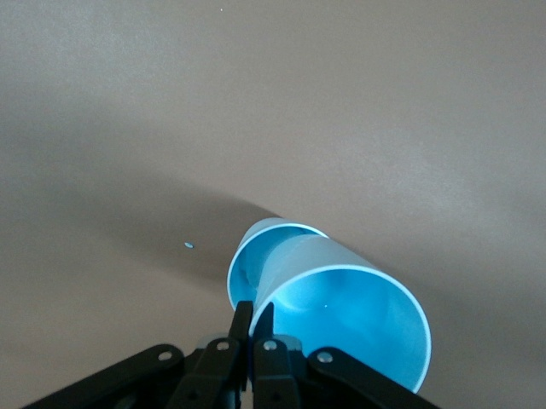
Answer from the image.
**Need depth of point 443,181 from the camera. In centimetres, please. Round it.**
Approx. 29 cm.

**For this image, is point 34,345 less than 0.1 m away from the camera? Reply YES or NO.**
NO.

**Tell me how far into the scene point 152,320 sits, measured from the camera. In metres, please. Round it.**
Approx. 0.29 m.

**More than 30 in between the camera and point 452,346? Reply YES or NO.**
NO.

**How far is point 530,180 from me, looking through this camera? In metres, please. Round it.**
Approx. 0.29 m.

